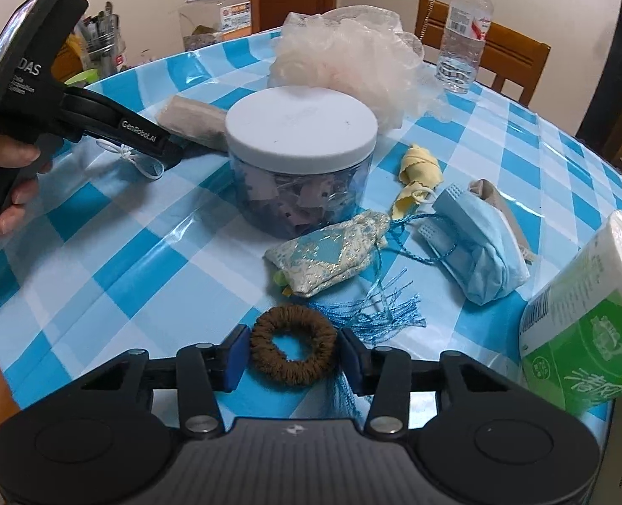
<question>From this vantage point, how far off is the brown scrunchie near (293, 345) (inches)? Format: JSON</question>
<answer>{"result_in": 6.4}</answer>
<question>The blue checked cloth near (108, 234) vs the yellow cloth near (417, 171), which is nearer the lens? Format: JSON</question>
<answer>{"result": "blue checked cloth"}</answer>
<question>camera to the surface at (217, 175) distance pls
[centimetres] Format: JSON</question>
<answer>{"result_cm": 24.7}</answer>
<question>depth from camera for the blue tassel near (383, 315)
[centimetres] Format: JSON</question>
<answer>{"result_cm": 17.9}</answer>
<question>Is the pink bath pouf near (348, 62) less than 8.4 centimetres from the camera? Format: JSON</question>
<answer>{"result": false}</answer>
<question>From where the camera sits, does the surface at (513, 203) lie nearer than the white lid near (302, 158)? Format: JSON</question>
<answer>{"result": false}</answer>
